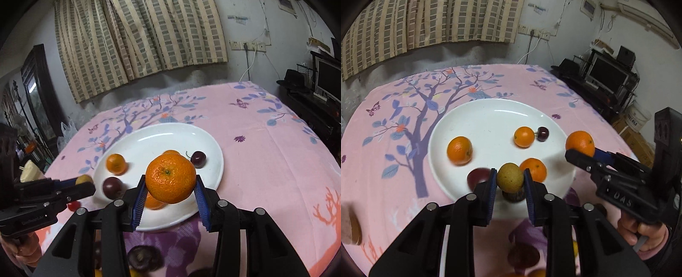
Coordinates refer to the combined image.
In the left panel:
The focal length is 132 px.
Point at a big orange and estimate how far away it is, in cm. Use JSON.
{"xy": [170, 178], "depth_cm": 10.0}
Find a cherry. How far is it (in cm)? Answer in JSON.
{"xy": [198, 158], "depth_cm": 21.9}
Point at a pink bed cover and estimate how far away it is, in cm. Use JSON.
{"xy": [266, 160], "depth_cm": 19.5}
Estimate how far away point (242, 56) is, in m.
0.758
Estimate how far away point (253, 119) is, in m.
0.297
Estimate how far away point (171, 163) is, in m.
0.108
